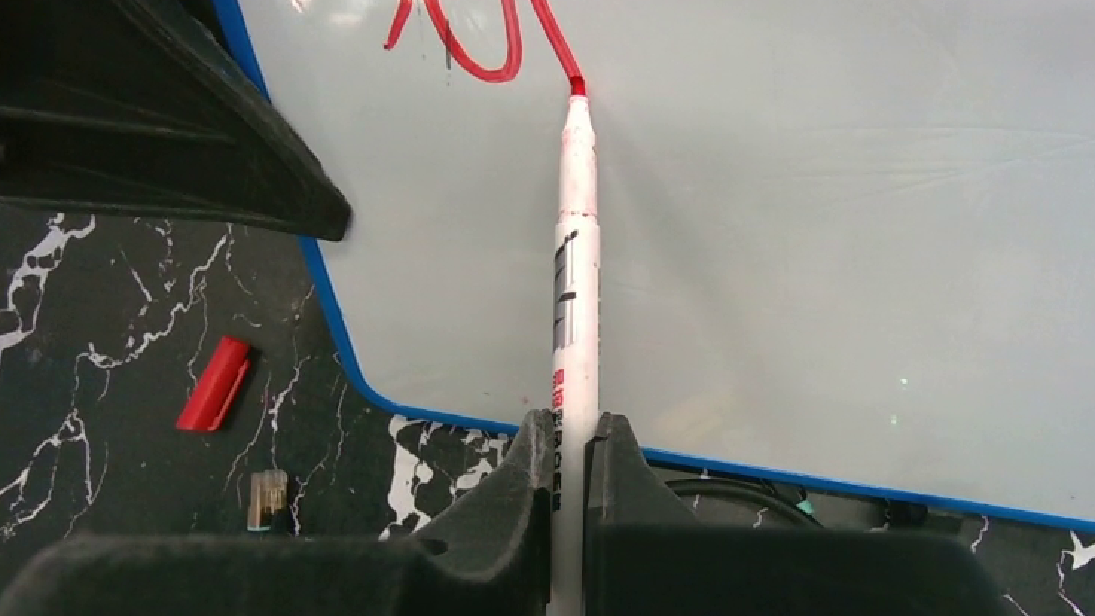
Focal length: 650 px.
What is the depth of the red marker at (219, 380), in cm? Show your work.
Physical size ≈ 4.1 cm
Edges: (194, 431), (240, 340)
Size in pixels = sqrt((240 - 194)^2 + (431 - 340)^2) = 102 px
Depth = focal length * physical size / size in pixels = 650 * 4.1 / 102 = 26.1 cm
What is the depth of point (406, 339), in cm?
21.8
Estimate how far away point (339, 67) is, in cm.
15.0
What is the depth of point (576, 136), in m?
0.140
